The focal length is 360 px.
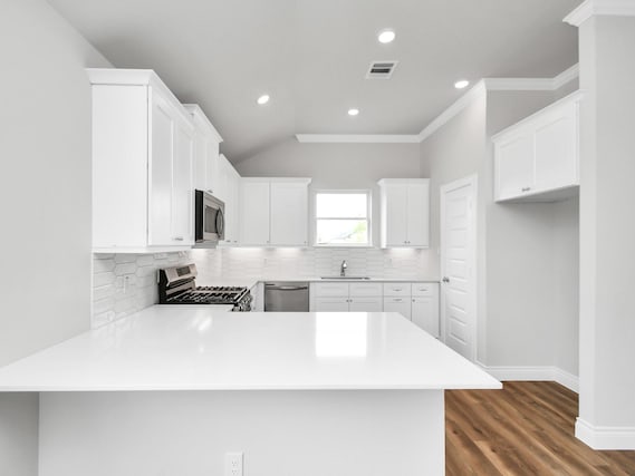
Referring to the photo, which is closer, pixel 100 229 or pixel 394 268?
pixel 100 229

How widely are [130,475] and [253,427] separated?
54cm

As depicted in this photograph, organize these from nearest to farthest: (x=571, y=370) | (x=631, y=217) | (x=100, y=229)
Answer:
(x=100, y=229), (x=631, y=217), (x=571, y=370)

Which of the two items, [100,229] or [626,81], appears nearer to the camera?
[100,229]

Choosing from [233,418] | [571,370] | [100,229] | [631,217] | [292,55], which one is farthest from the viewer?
[571,370]

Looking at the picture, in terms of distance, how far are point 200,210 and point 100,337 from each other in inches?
48.5

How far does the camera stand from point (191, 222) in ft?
8.55

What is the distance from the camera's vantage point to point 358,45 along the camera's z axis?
2984mm

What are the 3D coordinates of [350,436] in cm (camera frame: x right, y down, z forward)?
(14, 85, 155)

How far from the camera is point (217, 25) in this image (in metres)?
2.17

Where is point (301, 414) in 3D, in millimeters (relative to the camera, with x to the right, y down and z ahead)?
(-68, 751, 1541)

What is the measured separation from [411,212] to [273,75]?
291 cm

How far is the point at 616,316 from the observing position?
2491mm

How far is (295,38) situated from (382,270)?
3.61 m

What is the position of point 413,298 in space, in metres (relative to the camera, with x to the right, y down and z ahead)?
(1.30, 0.82, 4.99)

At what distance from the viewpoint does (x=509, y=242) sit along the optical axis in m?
3.73

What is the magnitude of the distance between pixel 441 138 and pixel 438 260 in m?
1.62

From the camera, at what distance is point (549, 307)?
12.2 feet

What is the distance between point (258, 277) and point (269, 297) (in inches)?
22.0

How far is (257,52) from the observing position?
2.71m

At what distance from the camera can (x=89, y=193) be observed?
185cm

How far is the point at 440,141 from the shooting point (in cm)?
488

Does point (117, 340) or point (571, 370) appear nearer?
point (117, 340)
